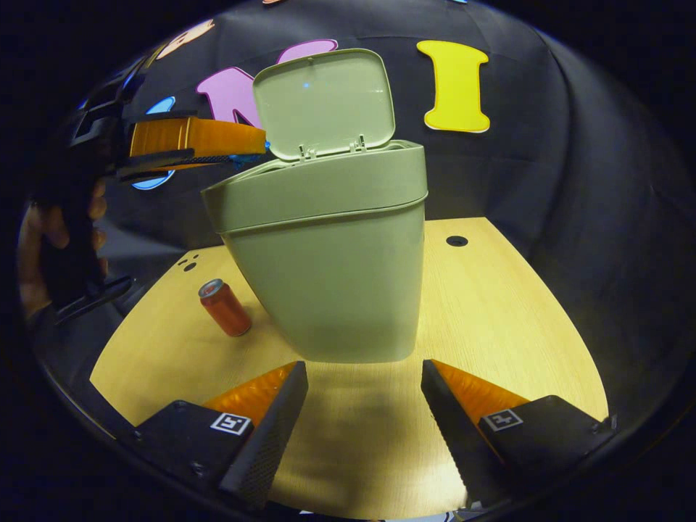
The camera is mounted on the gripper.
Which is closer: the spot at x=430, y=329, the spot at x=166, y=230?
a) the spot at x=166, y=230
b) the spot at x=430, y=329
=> b
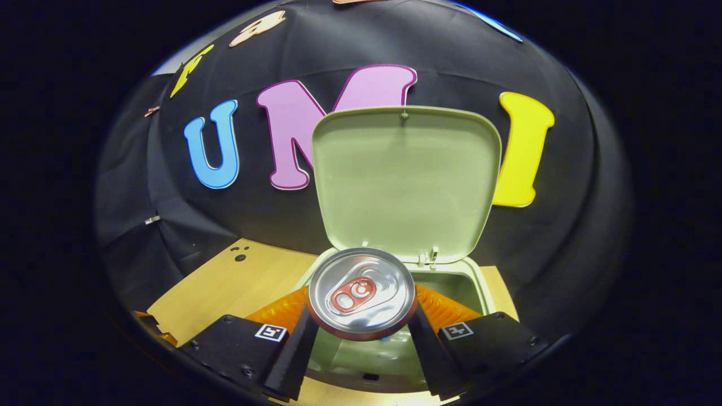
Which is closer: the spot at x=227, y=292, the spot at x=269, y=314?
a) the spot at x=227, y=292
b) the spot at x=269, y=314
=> b
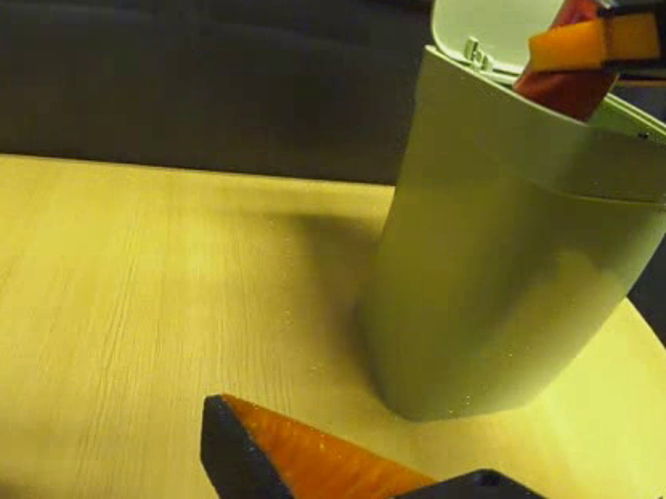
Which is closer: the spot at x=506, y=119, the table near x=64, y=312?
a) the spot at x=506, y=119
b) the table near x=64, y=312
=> a
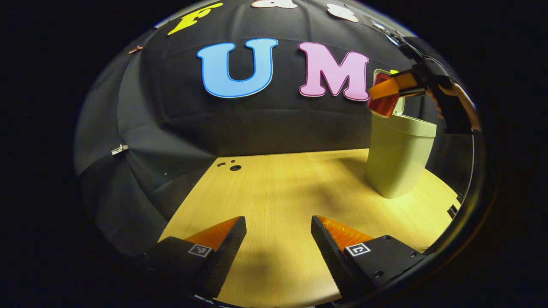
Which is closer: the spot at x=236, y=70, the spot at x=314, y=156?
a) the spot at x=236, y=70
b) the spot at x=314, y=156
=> a
